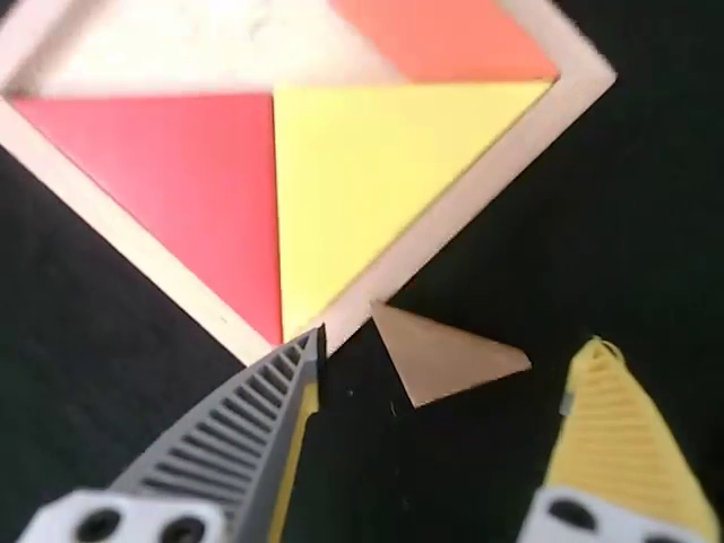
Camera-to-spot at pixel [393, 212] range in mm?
141
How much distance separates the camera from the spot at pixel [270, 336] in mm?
149
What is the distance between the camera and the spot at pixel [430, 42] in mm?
132
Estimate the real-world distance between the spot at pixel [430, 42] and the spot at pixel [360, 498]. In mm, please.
134
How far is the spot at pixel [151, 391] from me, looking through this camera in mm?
158
